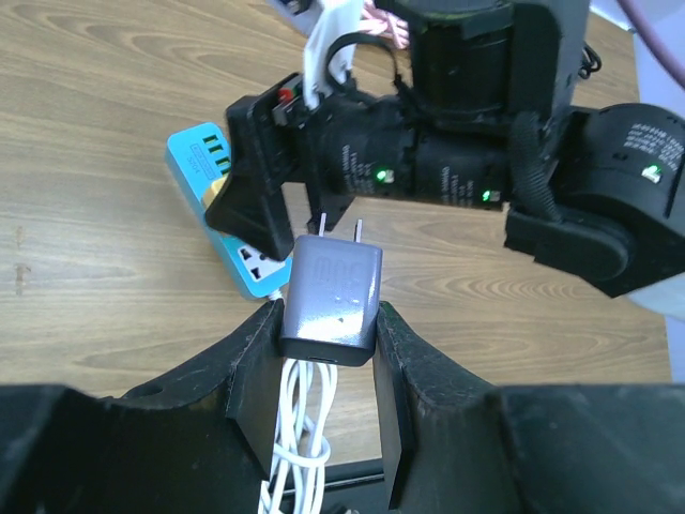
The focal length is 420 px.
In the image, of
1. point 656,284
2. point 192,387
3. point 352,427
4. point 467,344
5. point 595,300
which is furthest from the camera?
point 595,300

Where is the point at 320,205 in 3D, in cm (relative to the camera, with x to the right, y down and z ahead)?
(-1.5, -3.5, 25.5)

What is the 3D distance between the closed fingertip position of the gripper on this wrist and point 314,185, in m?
0.116

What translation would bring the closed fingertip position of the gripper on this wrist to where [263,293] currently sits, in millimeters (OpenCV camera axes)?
(-66, 11, 219)

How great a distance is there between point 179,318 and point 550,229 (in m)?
0.301

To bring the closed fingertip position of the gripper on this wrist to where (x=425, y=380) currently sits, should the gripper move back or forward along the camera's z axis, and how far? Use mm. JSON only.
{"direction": "back", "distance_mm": 71}

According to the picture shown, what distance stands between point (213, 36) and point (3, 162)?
0.217 metres

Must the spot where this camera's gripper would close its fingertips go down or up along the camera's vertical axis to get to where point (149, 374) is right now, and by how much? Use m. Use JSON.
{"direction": "down", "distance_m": 0.076}

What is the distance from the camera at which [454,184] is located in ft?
0.720

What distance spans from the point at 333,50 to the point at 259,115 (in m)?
0.052

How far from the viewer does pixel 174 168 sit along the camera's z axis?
1.176ft

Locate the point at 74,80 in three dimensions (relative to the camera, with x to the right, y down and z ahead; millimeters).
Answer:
(-228, -153, 349)

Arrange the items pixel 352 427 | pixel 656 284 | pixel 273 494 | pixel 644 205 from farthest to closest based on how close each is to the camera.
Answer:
1. pixel 352 427
2. pixel 273 494
3. pixel 656 284
4. pixel 644 205

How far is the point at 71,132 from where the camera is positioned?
1.124 feet

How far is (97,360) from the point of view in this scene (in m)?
0.330

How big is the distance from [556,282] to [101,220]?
0.567m

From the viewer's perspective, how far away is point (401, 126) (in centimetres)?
22.5

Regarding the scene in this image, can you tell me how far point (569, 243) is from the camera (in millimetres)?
186

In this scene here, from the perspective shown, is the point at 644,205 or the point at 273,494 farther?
the point at 273,494

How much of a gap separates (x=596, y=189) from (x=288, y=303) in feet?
0.458

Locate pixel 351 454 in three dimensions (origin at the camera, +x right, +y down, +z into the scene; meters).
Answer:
(0.006, 0.192, 0.418)

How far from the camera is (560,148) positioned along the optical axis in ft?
0.672

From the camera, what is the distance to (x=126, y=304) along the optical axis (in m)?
0.345

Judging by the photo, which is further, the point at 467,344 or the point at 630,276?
the point at 467,344

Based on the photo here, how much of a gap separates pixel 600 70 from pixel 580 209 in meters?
0.719

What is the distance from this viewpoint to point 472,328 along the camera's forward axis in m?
0.513

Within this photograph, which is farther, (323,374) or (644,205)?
(323,374)
